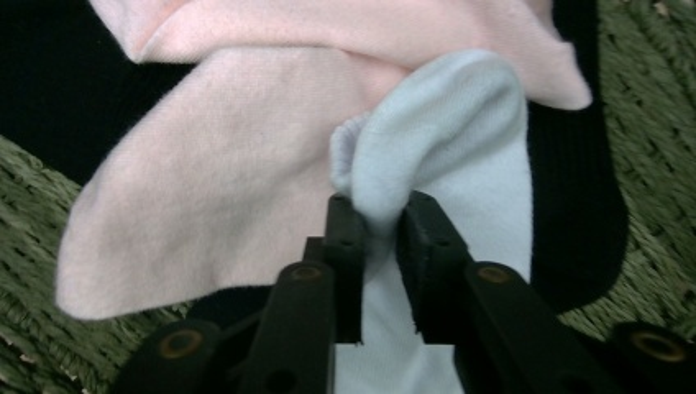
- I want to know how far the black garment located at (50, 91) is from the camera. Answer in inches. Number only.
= 4.5
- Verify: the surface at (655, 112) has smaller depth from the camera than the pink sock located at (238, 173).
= no
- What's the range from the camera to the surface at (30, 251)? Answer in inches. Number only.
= 5.3
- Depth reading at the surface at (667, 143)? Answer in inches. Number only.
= 5.2
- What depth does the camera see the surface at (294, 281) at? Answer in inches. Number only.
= 2.6
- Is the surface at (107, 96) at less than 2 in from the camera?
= no
